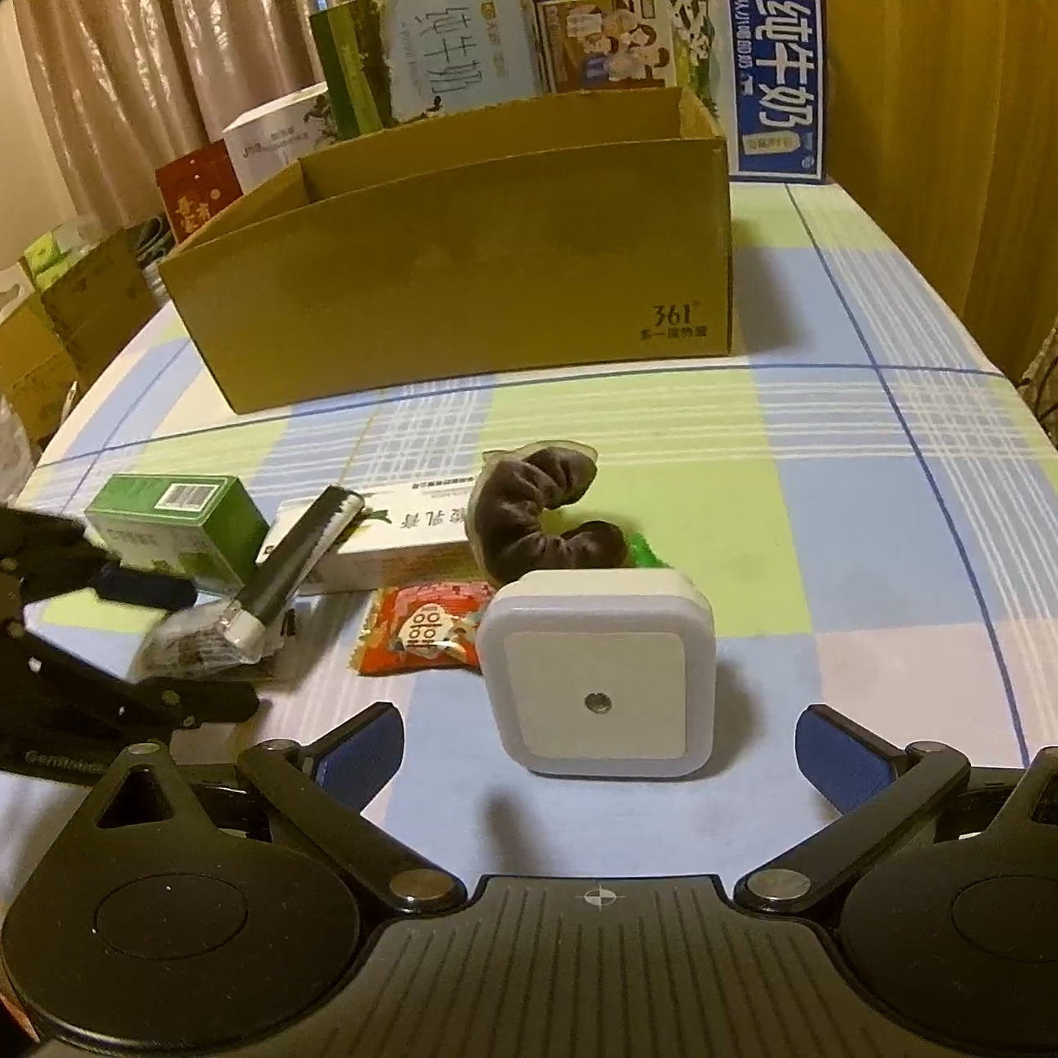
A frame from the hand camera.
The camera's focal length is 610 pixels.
Prompt: Work out how far the cardboard box is from the camera's viewpoint.
A: 2.8 in B: 1.4 in C: 5.7 in D: 11.4 in
Response: D

Prompt: Looking at the white night light, how wide is it?
A: 2.6 in B: 1.7 in
Response: A

Prompt: From this vantage point, how far off is the dark scrunchie?
A: 4.9 in B: 8.2 in
Response: B

Prompt: Work out how far the white night light is from the camera's viewpoint.
A: 3.6 in B: 11.8 in C: 6.5 in
Response: C

Prompt: Could you tell me how far apart the table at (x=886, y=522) and the white night light at (x=601, y=676) really are?
A: 16.7 in B: 3.7 in C: 10.2 in D: 6.2 in
Response: D

